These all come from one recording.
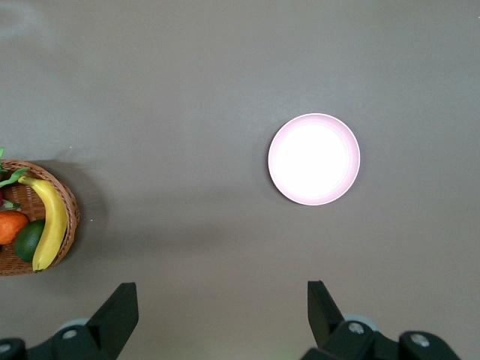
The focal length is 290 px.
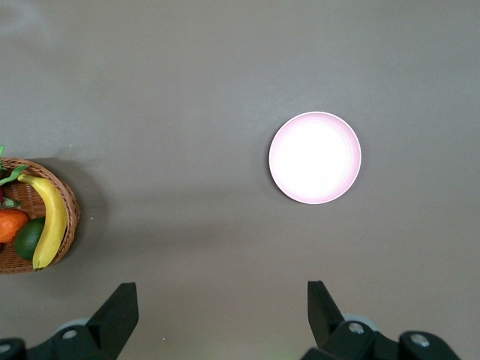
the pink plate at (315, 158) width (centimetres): 19.9
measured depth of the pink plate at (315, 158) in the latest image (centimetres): 63.3
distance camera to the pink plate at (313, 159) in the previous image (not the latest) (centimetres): 63.6
